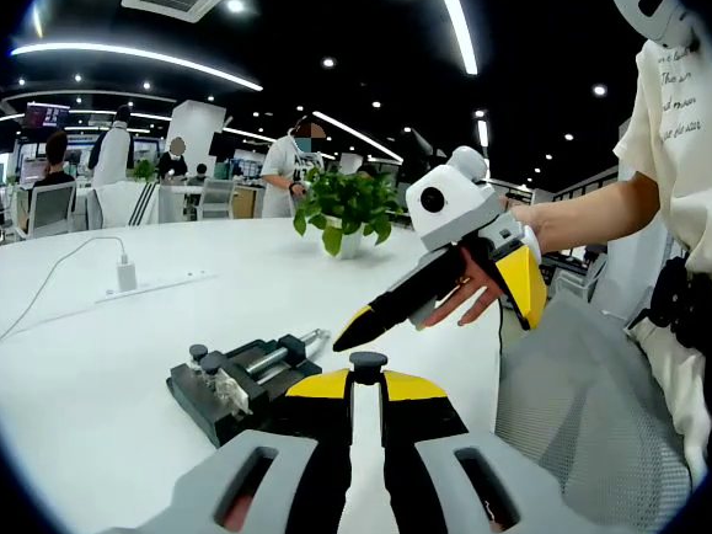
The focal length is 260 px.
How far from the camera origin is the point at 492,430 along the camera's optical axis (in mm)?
227

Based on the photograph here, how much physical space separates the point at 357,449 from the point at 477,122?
506.5 centimetres

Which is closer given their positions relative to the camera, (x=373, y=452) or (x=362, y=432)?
(x=373, y=452)

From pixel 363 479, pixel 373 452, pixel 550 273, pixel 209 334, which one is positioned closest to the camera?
pixel 363 479

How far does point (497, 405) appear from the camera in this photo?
0.912 feet

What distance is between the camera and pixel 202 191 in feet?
8.26

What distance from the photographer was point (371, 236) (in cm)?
132.9

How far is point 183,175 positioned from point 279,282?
147.14 inches

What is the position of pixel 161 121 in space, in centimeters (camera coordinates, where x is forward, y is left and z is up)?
(384.2, 431.8, 315.8)

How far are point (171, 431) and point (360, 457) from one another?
6.86 inches

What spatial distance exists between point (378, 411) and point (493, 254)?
0.20 meters

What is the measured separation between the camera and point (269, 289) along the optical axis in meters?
0.50

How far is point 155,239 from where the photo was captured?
0.65 metres

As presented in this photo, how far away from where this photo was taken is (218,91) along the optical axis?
12.037 feet

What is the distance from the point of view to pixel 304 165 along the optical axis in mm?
1523

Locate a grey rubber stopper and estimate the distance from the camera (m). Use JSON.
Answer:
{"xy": [369, 363], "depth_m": 0.115}

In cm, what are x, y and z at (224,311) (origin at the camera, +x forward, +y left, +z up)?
(38.2, 21.5, -7.4)

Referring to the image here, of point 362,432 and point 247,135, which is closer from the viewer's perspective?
point 362,432
